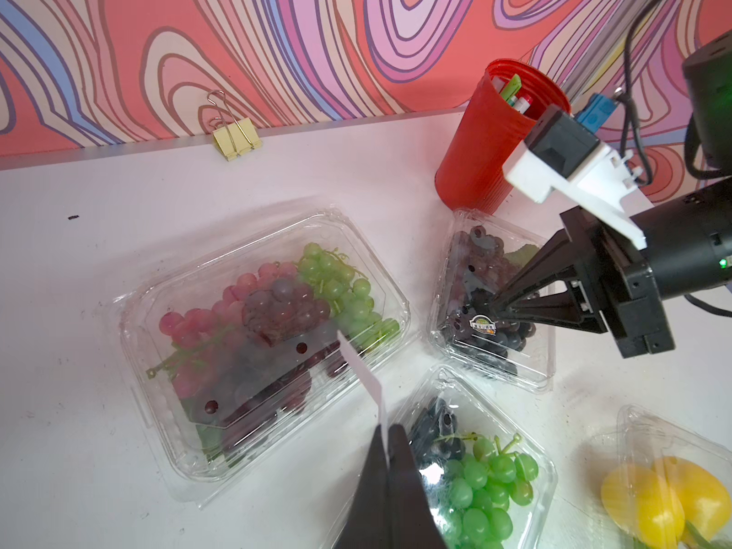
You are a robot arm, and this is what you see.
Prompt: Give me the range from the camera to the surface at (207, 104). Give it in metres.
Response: ~0.404 metres

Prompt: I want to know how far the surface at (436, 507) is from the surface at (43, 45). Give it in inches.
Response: ~20.2 inches

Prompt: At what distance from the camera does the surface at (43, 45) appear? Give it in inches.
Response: ~12.0 inches

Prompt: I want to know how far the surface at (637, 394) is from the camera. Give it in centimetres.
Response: ~35.9 centimetres

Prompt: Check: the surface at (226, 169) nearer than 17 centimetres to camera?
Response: No

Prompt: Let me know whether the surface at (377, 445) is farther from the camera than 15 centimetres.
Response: No

